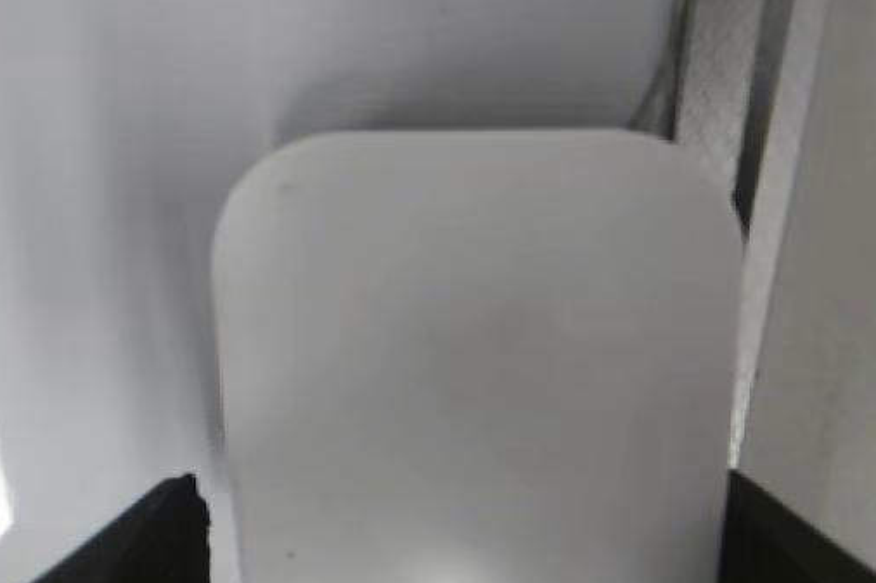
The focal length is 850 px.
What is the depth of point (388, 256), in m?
0.10
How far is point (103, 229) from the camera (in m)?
0.13
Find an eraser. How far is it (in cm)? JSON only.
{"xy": [468, 435], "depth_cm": 10.2}
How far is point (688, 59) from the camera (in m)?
0.11
